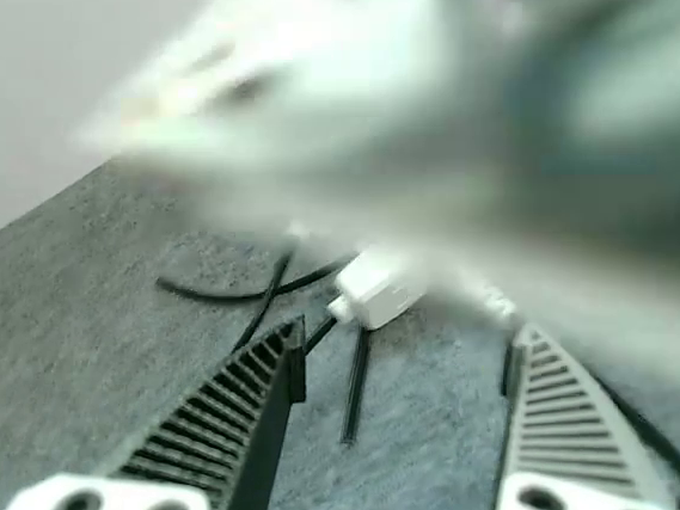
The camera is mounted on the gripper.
How far is the point at [285, 301] from me, looking through this camera? Round it.
0.26 metres

Tell me how far it is between the point at [269, 325] and the point at [85, 344]. Round it.
0.12 metres

Which has more distance from the camera: the point at [85, 344] or the point at [593, 308]?
The point at [85, 344]

Tell me whether the point at [423, 469] is closer to the camera than the point at [269, 325].
Yes

Along the viewing direction, how far away is the point at [89, 406]? Round it.
0.27 metres

How far does the point at [222, 295] sit from the point at [593, 308]? Round it.
0.17 metres

The point at [89, 406] and the point at [285, 301]: distance? Round it.
0.12 metres

